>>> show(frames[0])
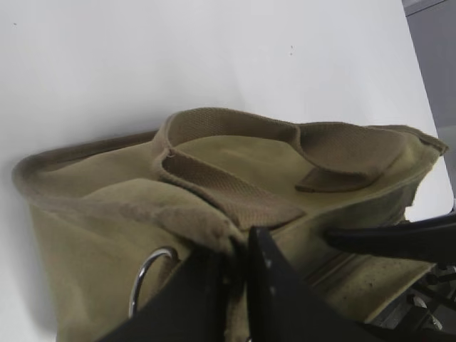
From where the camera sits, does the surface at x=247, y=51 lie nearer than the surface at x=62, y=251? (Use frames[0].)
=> no
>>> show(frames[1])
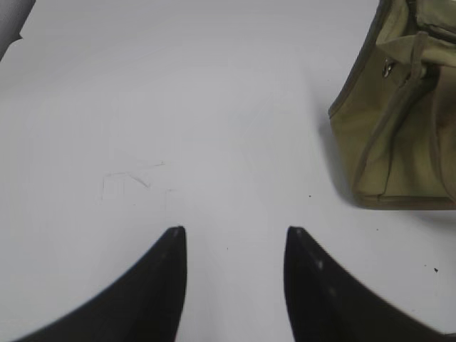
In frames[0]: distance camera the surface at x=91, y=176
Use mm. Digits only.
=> 271
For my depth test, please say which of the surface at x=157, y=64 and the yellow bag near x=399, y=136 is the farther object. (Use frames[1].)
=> surface at x=157, y=64
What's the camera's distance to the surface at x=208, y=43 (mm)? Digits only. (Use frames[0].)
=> 372
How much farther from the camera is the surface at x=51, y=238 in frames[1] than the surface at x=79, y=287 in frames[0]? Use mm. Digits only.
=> 135
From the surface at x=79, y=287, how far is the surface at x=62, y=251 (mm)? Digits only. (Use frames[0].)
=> 28
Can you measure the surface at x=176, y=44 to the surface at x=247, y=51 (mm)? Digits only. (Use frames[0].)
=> 90
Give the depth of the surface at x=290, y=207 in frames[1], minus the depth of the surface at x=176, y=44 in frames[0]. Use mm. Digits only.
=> 66
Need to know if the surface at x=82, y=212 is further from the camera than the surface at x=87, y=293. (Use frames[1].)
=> yes
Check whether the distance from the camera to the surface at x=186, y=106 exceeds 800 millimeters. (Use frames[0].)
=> no
